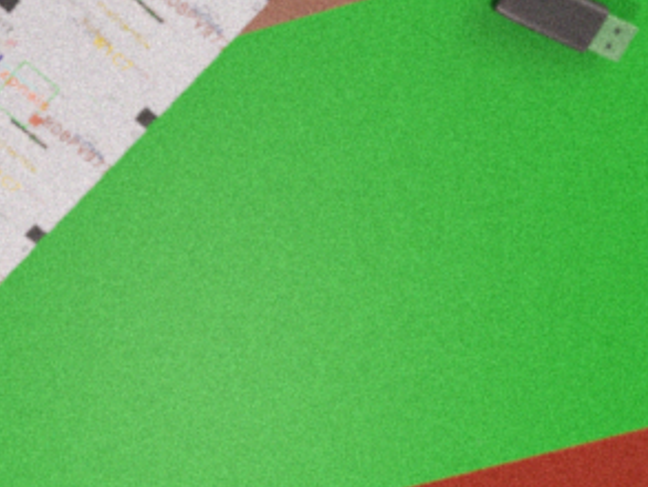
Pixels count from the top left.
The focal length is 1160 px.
At what distance from the camera does the spot at (394, 231) appear?
1. 0.934 m 2. 0.416 m 3. 1.398 m 4. 0.623 m
2.
Compute the depth of the plug at (560, 14) in camera coordinates.
1. 0.374 m 2. 0.083 m 3. 0.176 m 4. 0.793 m
1.
What's the depth to the spot at (518, 357)?
1. 0.255 m 2. 0.444 m
2.
